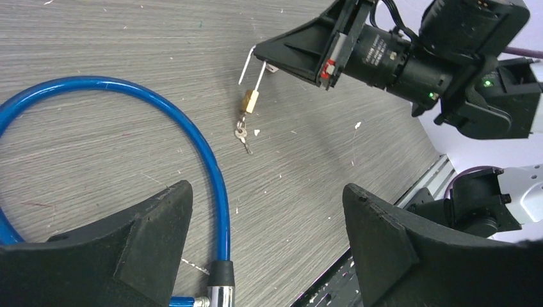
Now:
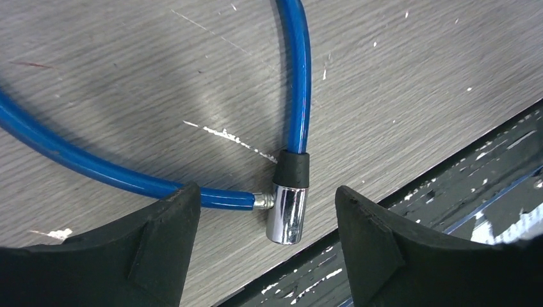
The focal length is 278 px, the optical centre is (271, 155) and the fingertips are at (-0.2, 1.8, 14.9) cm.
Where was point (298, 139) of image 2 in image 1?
[224, 251]
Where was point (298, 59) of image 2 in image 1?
[219, 199]
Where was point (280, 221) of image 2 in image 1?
out of view
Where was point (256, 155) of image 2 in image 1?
[193, 268]
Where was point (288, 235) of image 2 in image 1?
out of view
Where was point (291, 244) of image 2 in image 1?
out of view
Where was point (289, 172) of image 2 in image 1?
[219, 274]
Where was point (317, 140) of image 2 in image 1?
[237, 255]
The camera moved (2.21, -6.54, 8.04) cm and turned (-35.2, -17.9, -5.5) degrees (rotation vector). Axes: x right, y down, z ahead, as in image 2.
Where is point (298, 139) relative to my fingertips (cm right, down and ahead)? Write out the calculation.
Match in image 1: (224, 251)
Lens distortion: small
Corrected for the turn = (224, 251) rotated by (35.2, 17.9, 5.5) degrees = (314, 73)
Disparity in y = 73 - 139 = -66 px
Pixels from centre = 73 - 155 = -82 px
Depth = (focal length * move down - pixels from centre * move ahead) / disparity = (278 * (-6.54) - (-82) * 8.04) / (-66) = (-1818.12 - (-659.28)) / (-66) = -1158.84 / (-66) = 17.6 cm
Right of the camera = (x - centre x) * depth / focal length = (298 - 271) * 17.6 / 278 = 1.7 cm
Down from the camera = (y - centre y) * depth / focal length = (139 - 155) * 17.6 / 278 = -1.0 cm
From the fingertips = (right, down, depth) - fingertips = (1.7, -1.0, 17.6) - (-0.2, 1.8, 14.9) = (1.9, -2.8, 2.7) cm
Between the fingers? no
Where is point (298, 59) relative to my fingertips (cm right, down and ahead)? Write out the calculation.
Match in image 1: (219, 199)
Lens distortion: small
Corrected for the turn = (219, 199) rotated by (35.2, 17.9, 5.5) degrees = (313, 16)
Disparity in y = 16 - 59 = -43 px
Pixels from centre = 16 - 155 = -139 px
Depth = (focal length * move down - pixels from centre * move ahead) / disparity = (278 * (-6.54) - (-139) * 8.04) / (-43) = (-1818.12 - (-1117.56)) / (-43) = -700.56 / (-43) = 16.3 cm
Right of the camera = (x - centre x) * depth / focal length = (298 - 271) * 16.3 / 278 = 1.6 cm
Down from the camera = (y - centre y) * depth / focal length = (59 - 155) * 16.3 / 278 = -5.6 cm
From the fingertips = (right, down, depth) - fingertips = (1.6, -5.6, 16.3) - (-0.2, 1.8, 14.9) = (1.8, -7.4, 1.4) cm
Between the fingers? no
